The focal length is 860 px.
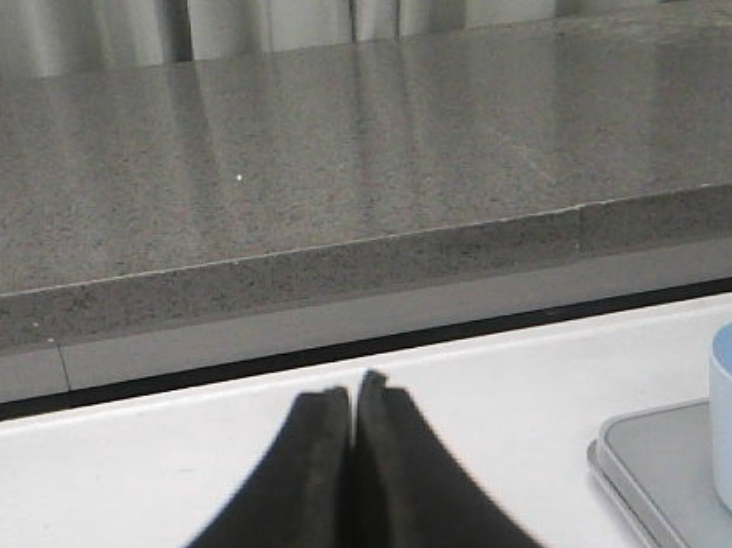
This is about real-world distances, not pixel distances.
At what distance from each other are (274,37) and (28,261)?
636 millimetres

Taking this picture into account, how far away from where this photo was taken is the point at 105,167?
76.8 cm

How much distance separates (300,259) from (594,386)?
0.216m

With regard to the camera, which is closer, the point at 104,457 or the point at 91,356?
the point at 104,457

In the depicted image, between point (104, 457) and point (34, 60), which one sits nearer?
point (104, 457)

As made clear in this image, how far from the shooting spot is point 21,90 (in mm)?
1053

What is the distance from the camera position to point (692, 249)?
66.8cm

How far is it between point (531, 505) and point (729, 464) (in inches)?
4.59

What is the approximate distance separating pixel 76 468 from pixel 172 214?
206mm

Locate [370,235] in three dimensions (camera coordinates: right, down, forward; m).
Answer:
(0.003, -0.027, 0.597)

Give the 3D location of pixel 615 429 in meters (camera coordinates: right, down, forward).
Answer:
(0.140, 0.087, 0.490)

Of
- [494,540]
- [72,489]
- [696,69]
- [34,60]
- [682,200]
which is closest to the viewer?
[494,540]

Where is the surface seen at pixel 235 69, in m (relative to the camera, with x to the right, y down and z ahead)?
(-0.165, -0.259, 1.076)

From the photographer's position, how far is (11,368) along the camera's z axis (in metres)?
0.587

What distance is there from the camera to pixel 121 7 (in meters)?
1.085

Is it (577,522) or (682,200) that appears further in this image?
(682,200)

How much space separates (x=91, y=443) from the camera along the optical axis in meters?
0.568

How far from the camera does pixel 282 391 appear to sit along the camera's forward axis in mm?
605

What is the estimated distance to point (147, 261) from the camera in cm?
58.7

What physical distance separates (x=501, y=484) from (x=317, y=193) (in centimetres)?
27.5

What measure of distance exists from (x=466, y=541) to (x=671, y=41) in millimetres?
1051

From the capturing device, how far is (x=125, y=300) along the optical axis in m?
0.577

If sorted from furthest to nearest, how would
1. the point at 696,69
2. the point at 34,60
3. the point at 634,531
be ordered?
the point at 34,60 → the point at 696,69 → the point at 634,531
